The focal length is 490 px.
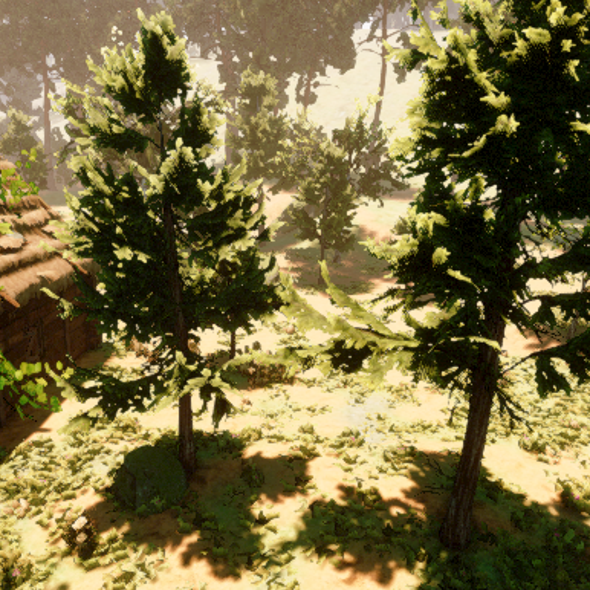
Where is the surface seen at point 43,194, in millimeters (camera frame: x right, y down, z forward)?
(-31095, -12002, 61868)

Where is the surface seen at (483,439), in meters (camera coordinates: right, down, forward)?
(3.25, 2.52, 8.22)

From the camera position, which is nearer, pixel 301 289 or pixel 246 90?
pixel 301 289

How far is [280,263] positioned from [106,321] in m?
28.6

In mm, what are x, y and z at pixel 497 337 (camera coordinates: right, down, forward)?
(3200, 703, 7684)

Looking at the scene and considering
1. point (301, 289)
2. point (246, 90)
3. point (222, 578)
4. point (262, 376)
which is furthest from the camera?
point (246, 90)

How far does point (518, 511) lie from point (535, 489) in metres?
1.53

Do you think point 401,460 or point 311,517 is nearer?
point 311,517

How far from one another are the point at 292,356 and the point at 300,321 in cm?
62

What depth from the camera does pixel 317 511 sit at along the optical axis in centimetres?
960

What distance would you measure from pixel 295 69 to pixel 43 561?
187 feet

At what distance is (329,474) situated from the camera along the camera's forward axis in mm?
10783

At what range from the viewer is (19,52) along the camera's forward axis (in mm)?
56618

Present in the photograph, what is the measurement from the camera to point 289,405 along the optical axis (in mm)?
15486

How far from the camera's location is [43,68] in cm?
6025

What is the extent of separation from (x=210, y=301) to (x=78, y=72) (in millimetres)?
62170

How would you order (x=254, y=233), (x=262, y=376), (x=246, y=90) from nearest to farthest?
(x=262, y=376)
(x=246, y=90)
(x=254, y=233)

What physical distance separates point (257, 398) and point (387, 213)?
32.4 metres

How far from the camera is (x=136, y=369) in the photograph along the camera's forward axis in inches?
676

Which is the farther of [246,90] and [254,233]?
[254,233]

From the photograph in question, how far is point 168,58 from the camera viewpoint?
8.33 meters

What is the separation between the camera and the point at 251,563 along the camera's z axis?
8.64 metres

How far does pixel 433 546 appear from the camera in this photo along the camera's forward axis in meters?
8.87
